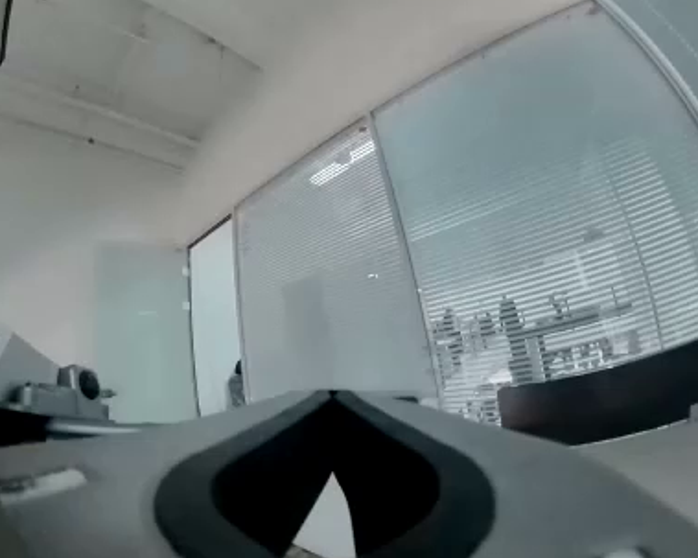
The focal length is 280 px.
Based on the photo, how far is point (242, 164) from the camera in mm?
1892

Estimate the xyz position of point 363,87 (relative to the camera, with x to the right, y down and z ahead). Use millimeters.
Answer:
(88, -1024, 1291)

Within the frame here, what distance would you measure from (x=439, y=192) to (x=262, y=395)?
1.46 meters

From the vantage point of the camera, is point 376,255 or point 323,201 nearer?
point 376,255

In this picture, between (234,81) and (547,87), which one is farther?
(234,81)

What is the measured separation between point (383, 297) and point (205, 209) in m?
1.84

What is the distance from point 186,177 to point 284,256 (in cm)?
186.5

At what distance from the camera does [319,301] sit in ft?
4.52

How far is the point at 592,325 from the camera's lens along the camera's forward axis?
0.73 metres

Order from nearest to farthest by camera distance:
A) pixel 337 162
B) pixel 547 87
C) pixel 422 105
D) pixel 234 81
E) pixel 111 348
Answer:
pixel 547 87
pixel 422 105
pixel 337 162
pixel 111 348
pixel 234 81

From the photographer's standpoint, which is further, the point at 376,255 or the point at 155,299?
the point at 155,299

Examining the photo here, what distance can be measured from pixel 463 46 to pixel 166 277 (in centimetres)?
272.1

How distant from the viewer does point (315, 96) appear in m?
1.50

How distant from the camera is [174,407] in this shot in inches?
78.89

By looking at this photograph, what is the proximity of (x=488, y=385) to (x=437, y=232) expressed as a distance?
59.4 centimetres

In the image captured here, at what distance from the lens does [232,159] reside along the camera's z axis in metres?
1.99

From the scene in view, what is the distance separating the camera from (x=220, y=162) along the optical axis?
2.10 m

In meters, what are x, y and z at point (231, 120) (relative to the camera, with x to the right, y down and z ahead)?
(-1.035, -1.381, 2.086)

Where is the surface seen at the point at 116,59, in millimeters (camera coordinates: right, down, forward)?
(-1862, -1719, 1404)

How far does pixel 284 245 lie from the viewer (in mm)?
1551

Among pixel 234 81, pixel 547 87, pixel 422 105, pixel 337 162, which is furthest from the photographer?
pixel 234 81

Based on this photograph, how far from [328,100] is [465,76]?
0.79m

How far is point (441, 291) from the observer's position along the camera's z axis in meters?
1.03
